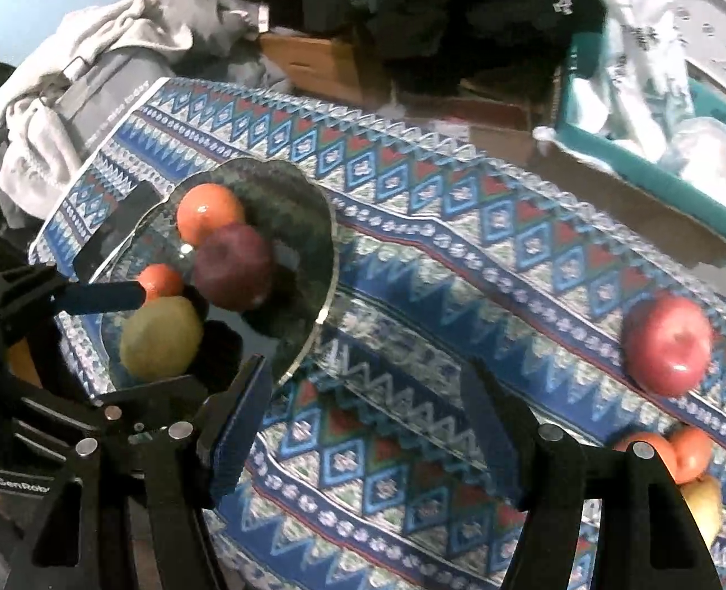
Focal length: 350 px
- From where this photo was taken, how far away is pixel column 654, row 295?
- 8.1 inches
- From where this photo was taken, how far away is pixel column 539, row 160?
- 15.4 inches
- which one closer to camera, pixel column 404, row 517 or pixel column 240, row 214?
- pixel column 404, row 517
